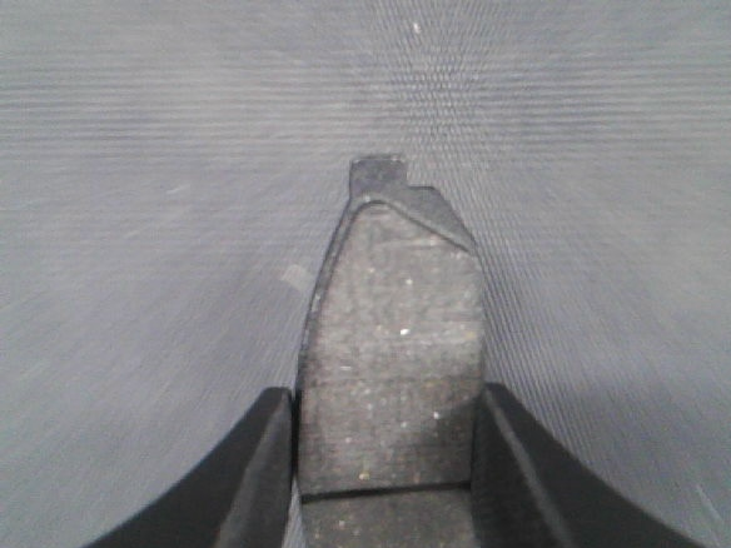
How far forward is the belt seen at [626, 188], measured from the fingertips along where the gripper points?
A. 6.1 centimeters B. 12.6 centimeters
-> A.
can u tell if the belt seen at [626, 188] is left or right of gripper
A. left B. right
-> B.
